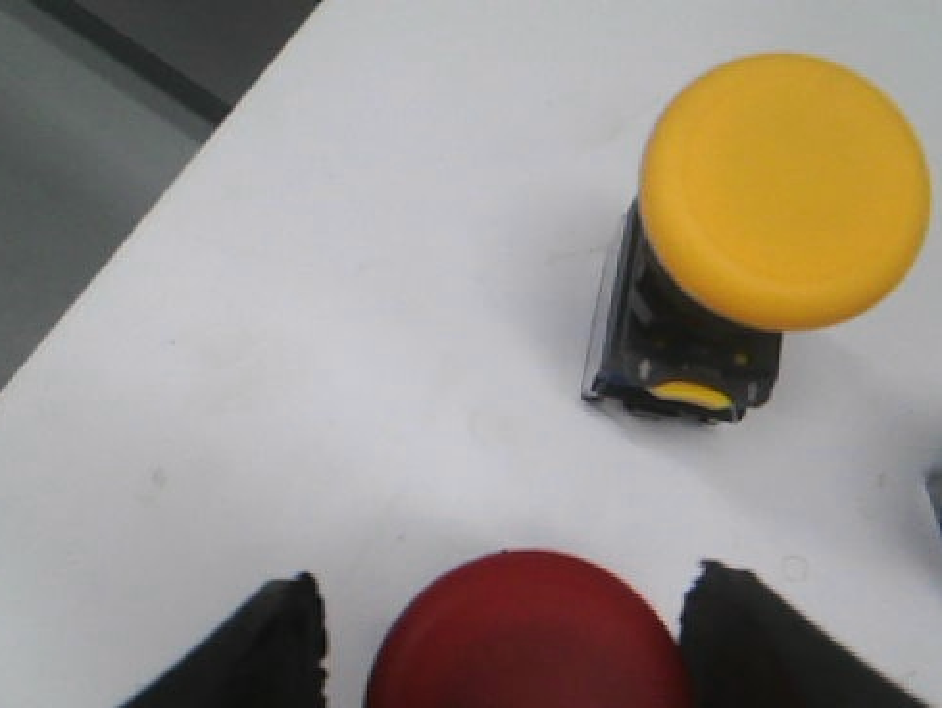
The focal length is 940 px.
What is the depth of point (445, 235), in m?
0.200
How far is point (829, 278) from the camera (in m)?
0.122
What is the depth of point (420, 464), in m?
0.189
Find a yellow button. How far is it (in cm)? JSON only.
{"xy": [787, 177], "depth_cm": 12.4}
